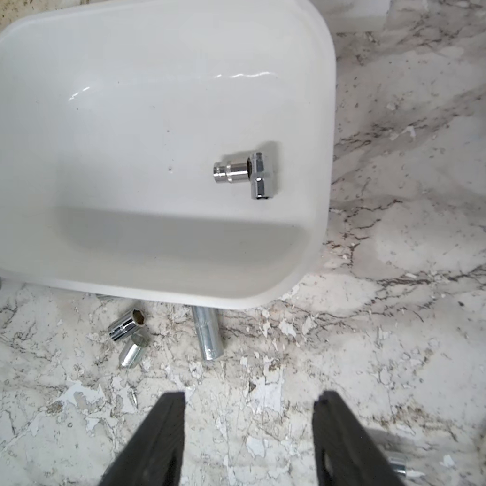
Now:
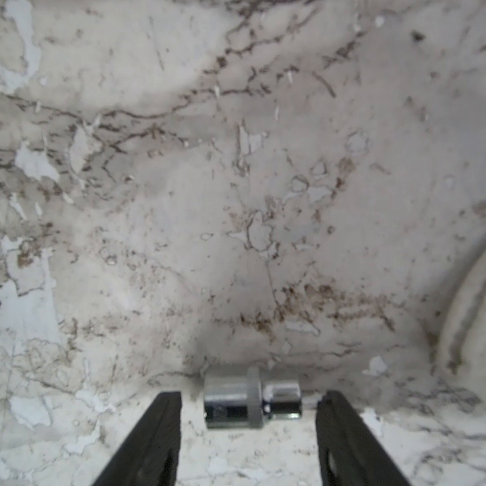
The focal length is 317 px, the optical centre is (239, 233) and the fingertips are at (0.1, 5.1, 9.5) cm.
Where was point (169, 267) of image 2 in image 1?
[339, 384]
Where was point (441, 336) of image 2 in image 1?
[482, 447]
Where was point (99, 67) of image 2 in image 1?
[321, 296]
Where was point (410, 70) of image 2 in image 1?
[458, 316]
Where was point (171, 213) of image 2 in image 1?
[343, 359]
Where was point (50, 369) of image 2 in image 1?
[271, 425]
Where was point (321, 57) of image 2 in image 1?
[417, 305]
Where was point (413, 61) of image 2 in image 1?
[459, 313]
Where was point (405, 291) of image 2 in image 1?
[462, 420]
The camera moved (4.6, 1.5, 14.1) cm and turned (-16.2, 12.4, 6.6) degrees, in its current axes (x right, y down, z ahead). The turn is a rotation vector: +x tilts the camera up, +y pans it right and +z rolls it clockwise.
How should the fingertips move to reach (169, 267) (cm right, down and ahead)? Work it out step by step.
Same point in image 1: (339, 384)
Lens distortion: small
Without the rotation = (339, 384) rotated by (16.2, -12.4, -6.6) degrees = (272, 274)
Shift in x = 272 - 169 = 103 px
Pixels from centre = 272 - 239 = 33 px
Depth = (focal length × move right - pixels from centre × move ahead) / shift = (317 × 4.6 - 33 × 14.1) / 103 = (1458.2 - 465.3) / 103 = 992.9 / 103 = 9.6 cm
Right of the camera = (x - centre x) × depth / focal length = (169 - 239) × 9.6 / 317 = -2.1 cm
Down from the camera = (y - centre y) × depth / focal length = (267 - 233) × 9.6 / 317 = 1.0 cm
Offset = (right, down, depth) - fingertips = (-2.1, 1.0, 9.6) - (0.1, 5.1, 9.5) = (-2.2, -4.1, 0.1) cm
Between the fingers? no
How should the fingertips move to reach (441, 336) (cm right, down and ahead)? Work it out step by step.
Same point in image 1: (482, 447)
Lens distortion: small
Without the rotation = (482, 447) rotated by (16.2, -12.4, -6.6) degrees = (380, 300)
Shift in x = 380 - 441 = -61 px
Pixels from centre = 380 - 239 = 141 px
Depth = (focal length × move right - pixels from centre × move ahead) / shift = (317 × 4.6 - 141 × 14.1) / (-61) = (1458.2 - 1988.1) / (-61) = -529.9 / (-61) = 8.7 cm
Right of the camera ≈ 5.5 cm
Down from the camera ≈ 2.6 cm
Offset = (right, down, depth) - fingertips = (5.5, 2.6, 8.7) - (0.1, 5.1, 9.5) = (5.4, -2.5, -0.8) cm
Between the fingers? no
